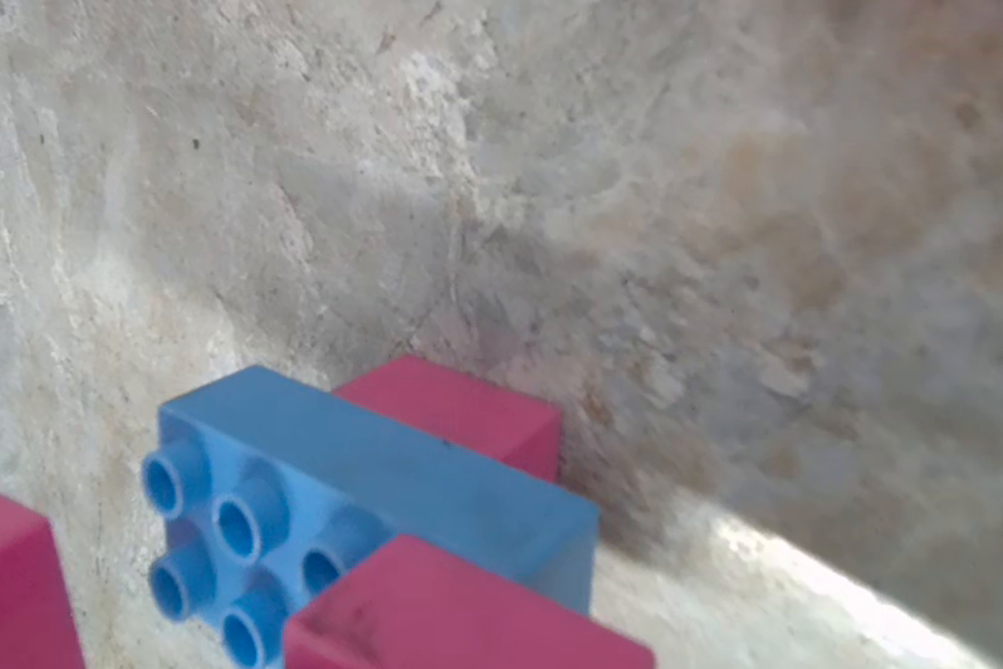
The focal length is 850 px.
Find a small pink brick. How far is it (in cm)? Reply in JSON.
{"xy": [438, 401], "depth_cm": 12.9}
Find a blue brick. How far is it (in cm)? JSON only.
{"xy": [287, 479], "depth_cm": 10.8}
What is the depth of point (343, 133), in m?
0.14
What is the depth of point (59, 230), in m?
0.20
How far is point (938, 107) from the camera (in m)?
0.09
